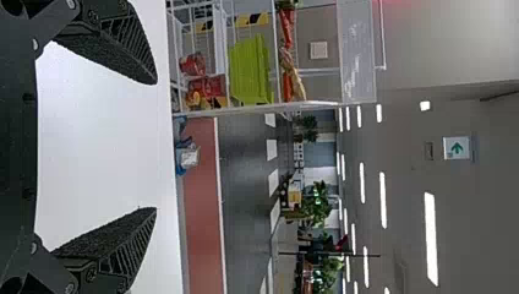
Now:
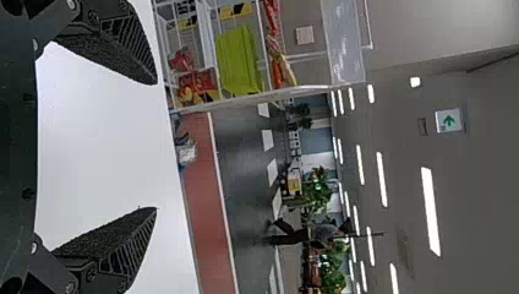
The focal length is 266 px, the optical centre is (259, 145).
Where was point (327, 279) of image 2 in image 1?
out of view
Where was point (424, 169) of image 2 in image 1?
[427, 195]
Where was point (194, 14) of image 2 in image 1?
[210, 19]
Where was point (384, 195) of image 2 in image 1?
[384, 216]
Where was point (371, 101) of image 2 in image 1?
[379, 120]
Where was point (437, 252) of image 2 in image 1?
[434, 281]
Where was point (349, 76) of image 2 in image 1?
[360, 94]
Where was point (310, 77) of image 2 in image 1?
[320, 93]
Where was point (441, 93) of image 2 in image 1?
[451, 120]
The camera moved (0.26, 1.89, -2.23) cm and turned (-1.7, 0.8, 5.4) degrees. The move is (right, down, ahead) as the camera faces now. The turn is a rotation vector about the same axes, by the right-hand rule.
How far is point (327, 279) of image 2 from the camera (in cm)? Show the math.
Match in image 1: out of view, so can't triangulate
Depth ≈ 975.6 cm
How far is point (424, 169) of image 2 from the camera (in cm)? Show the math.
Match in image 1: (427, 195)
Lens distortion: small
Corrected for the turn = (427, 195) rotated by (1.7, -0.8, -5.4) degrees = (425, 171)
Shift in y = 171 - 169 = 2 px, too small to triangulate
Depth ≈ 377.4 cm
